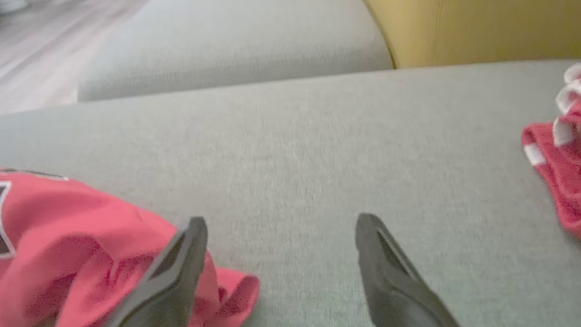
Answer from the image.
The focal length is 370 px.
<question>What's the depth of point (374, 99) in this frame, in m?</question>
<answer>I'd say 0.374 m.</answer>
<question>Distance from point (374, 99) to point (512, 37), in m?</question>
<answer>~0.291 m</answer>
<question>From the viewpoint of this shot, is point (148, 318) under 0.12 m away? (Y/N)</question>
<answer>Y</answer>
<question>Which one is less deep in the scene, point (36, 9) or point (512, 37)?</question>
<answer>The closer one is point (512, 37).</answer>
<question>How much distance separates the camera from point (553, 101), in m?</question>
<answer>The depth is 0.350 m.</answer>
<question>From the camera, how far is point (465, 53), in m?</question>
<answer>Somewhere near 0.550 m.</answer>
<question>What's the distance to point (491, 100) from the camera position, in m?</question>
<answer>Roughly 0.358 m from the viewpoint.</answer>
